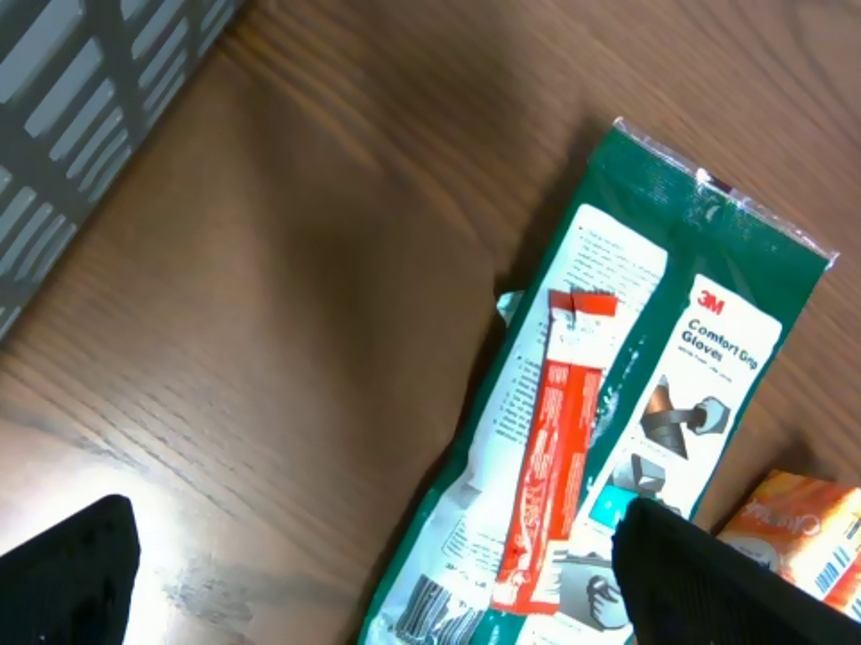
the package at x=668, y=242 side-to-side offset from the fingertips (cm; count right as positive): +14.1
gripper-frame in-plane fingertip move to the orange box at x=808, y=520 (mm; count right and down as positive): [+221, +146]
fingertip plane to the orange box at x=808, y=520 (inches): 5.8
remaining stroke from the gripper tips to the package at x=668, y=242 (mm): 195
